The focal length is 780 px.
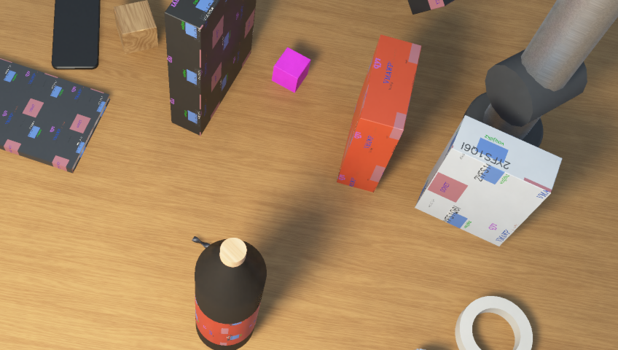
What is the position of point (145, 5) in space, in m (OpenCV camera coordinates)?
(-0.277, -0.287, 1.322)

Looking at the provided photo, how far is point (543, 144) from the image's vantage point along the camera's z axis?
137.1 cm

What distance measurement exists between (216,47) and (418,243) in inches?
17.56

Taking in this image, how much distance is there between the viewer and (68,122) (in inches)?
49.50

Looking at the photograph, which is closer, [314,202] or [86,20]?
[314,202]

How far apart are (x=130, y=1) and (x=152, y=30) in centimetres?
12.0

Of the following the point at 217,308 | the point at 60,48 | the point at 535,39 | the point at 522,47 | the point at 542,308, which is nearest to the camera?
the point at 217,308

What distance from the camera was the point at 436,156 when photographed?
1333 millimetres

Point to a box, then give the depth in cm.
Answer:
(487, 181), 112.9 cm

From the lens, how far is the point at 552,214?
1.312m

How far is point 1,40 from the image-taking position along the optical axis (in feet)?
4.348

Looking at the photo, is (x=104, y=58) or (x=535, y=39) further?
(x=104, y=58)

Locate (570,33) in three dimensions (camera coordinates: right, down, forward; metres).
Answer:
(0.353, -0.191, 1.052)

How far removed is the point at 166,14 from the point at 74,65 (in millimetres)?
346

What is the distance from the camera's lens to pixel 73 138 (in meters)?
1.245

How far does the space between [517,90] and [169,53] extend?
51.9 centimetres

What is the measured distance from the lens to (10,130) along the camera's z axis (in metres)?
1.238

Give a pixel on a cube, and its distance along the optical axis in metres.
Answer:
[135,26], 1.301 metres

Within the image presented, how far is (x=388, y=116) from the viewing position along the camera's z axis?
1.105 metres
